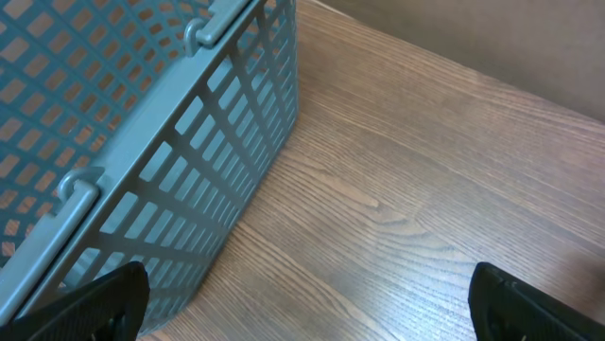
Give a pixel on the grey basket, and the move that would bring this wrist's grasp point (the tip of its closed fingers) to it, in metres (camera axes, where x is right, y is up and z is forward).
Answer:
(142, 143), offset (-0.079, 0.048, 0.057)

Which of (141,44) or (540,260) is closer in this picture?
(540,260)

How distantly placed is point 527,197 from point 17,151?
2.014 feet

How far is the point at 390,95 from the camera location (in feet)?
1.529

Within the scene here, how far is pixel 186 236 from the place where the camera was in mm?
272

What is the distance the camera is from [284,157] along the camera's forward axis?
44.6cm

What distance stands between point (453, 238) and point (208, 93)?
0.331 m

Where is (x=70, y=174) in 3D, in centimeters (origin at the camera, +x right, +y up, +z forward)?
(-10.5, -0.1, 13.7)

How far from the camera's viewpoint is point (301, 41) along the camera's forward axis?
529 millimetres

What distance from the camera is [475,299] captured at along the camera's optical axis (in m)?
0.085

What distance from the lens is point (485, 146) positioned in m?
0.418

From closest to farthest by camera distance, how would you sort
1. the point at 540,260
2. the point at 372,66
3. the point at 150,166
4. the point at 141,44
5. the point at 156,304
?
1. the point at 150,166
2. the point at 156,304
3. the point at 540,260
4. the point at 141,44
5. the point at 372,66

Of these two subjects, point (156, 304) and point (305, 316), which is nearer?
point (156, 304)

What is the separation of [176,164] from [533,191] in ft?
1.380

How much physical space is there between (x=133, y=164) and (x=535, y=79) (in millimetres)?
519

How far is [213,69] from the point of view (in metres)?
0.172

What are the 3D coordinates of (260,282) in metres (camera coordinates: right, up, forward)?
(-0.054, -0.139, 0.384)

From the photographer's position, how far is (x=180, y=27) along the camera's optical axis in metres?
0.441
